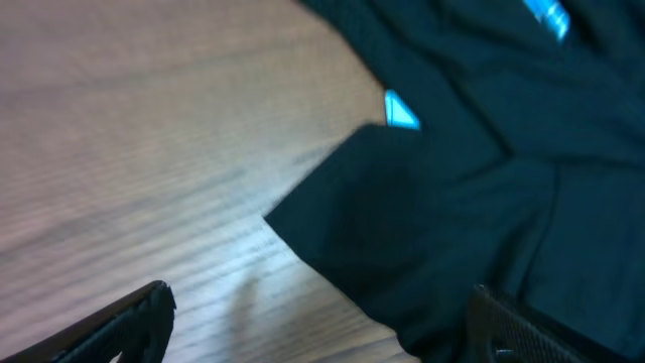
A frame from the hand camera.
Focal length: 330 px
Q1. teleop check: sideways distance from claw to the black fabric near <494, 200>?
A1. Right 10.8cm.

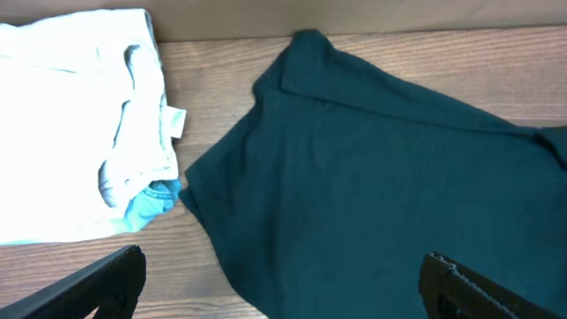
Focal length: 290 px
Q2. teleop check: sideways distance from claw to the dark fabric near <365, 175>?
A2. Right 12.0cm.

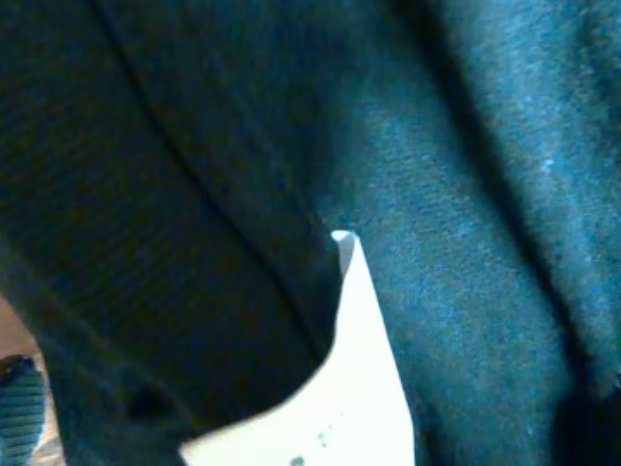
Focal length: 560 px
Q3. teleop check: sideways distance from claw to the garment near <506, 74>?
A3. Right 3.8cm.

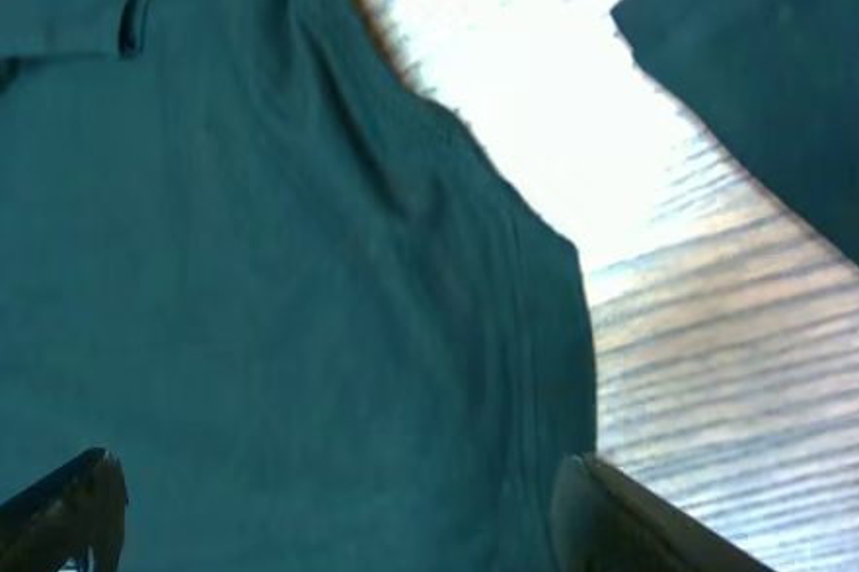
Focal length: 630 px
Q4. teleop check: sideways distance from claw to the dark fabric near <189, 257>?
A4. Left 6.7cm.

